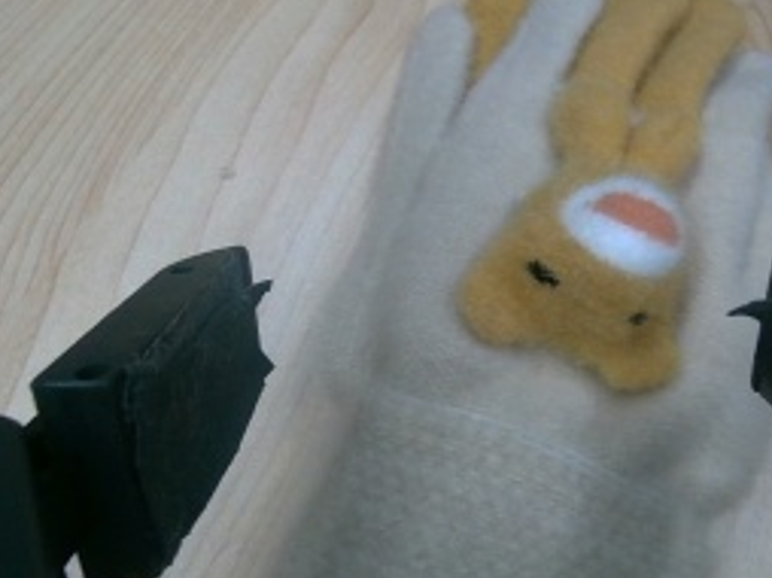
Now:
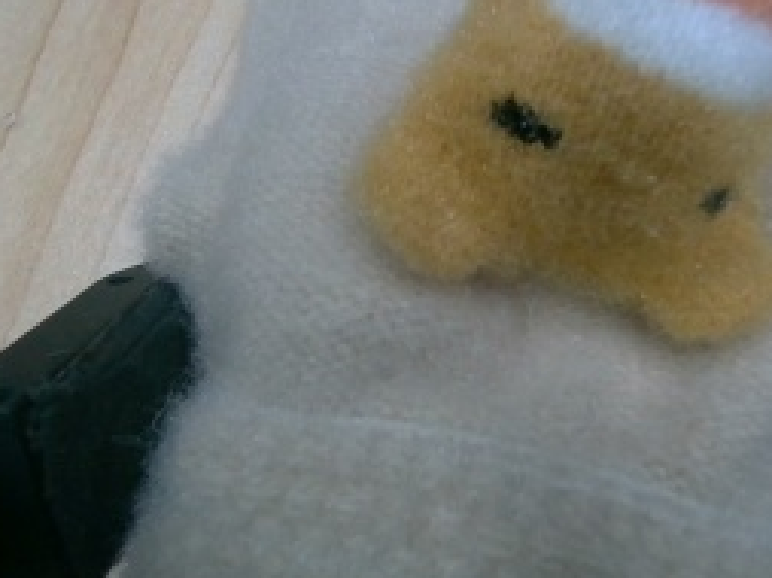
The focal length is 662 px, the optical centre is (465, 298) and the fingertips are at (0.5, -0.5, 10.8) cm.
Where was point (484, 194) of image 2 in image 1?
[521, 305]
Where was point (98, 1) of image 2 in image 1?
[287, 98]
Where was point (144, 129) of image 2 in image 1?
[312, 188]
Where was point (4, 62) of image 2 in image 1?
[224, 131]
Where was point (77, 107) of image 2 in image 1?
[269, 169]
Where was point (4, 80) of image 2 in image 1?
[223, 144]
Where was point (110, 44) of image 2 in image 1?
[293, 129]
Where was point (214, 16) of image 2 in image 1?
[361, 121]
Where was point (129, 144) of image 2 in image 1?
[302, 196]
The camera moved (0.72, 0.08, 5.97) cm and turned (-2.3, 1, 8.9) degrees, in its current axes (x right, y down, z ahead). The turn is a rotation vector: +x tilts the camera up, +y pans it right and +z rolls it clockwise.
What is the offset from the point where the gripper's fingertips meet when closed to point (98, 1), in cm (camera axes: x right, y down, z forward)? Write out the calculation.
Match in image 1: (287, 98)
Lens distortion: small
With the camera's turn undone = (287, 98) rotated by (2.3, -1, -8.9) degrees = (241, 99)
Disparity in x = 241 - 98 = 143 px
Pixels from centre = 241 - 465 = -224 px
Depth = (focal length * move right - pixels from centre * move ahead) / disparity = (662 * 0.72 - (-224) * 5.97) / 143 = (476.64 - (-1337.28)) / 143 = 1813.92 / 143 = 12.7 cm
Right of the camera = (x - centre x) * depth / focal length = (98 - 465) * 12.7 / 662 = -7.0 cm
Down from the camera = (y - centre y) * depth / focal length = (1 - 298) * 12.7 / 662 = -5.7 cm
Offset = (right, down, depth) - fingertips = (-7.0, -5.7, 12.7) - (0.5, -0.5, 10.8) = (-7.5, -5.2, 1.9) cm
If I closed now, would that point be between the fingertips? no
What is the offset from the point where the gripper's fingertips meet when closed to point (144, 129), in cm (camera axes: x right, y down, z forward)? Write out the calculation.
Match in image 1: (312, 188)
Lens distortion: small
With the camera's turn undone = (312, 188) rotated by (2.3, -1, -8.9) degrees = (281, 186)
Disparity in x = 281 - 144 = 137 px
Pixels from centre = 281 - 465 = -184 px
Depth = (focal length * move right - pixels from centre * move ahead) / disparity = (662 * 0.72 - (-184) * 5.97) / 137 = (476.64 - (-1098.48)) / 137 = 1575.12 / 137 = 11.5 cm
Right of the camera = (x - centre x) * depth / focal length = (144 - 465) * 11.5 / 662 = -5.6 cm
Down from the camera = (y - centre y) * depth / focal length = (129 - 298) * 11.5 / 662 = -2.9 cm
Offset = (right, down, depth) - fingertips = (-5.6, -2.9, 11.5) - (0.5, -0.5, 10.8) = (-6.1, -2.4, 0.7) cm
If I closed now, would that point be between the fingertips? no
